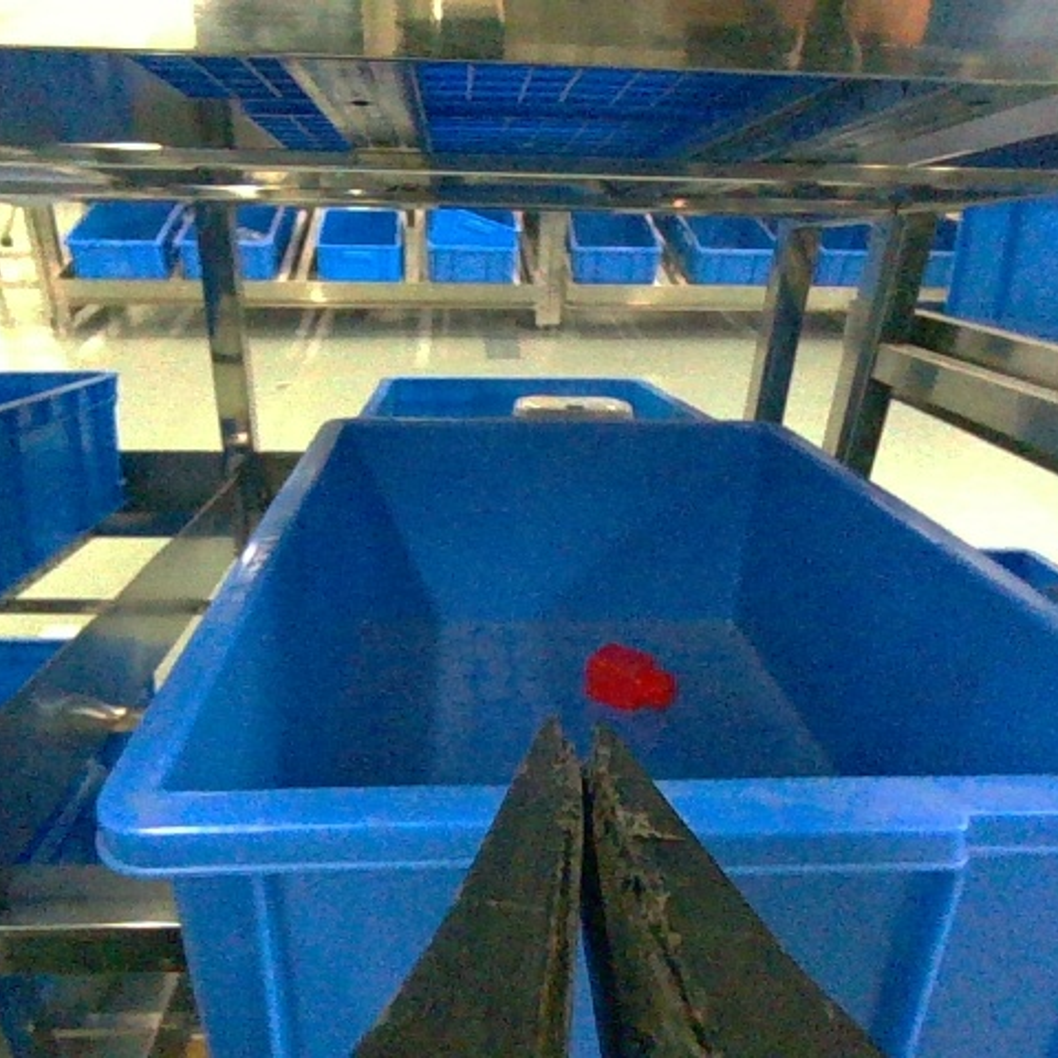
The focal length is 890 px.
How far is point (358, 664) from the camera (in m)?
0.660
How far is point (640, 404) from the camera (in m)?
1.022
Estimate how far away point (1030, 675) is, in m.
0.365
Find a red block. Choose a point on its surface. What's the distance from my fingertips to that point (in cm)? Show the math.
Where the fingertips would meet: pixel (571, 747), depth ≈ 10.1 cm
Red block: pixel (629, 679), depth ≈ 60.8 cm
Forward = object depth - fingertip depth = 60.8 - 10.1 = 50.7 cm
Right of the fingertips ≈ 8.5 cm
Down from the fingertips ≈ 6.8 cm
Total distance = √(forward² + right² + down²) = √(50.7² + 8.5² + 6.8²) = 51.9 cm
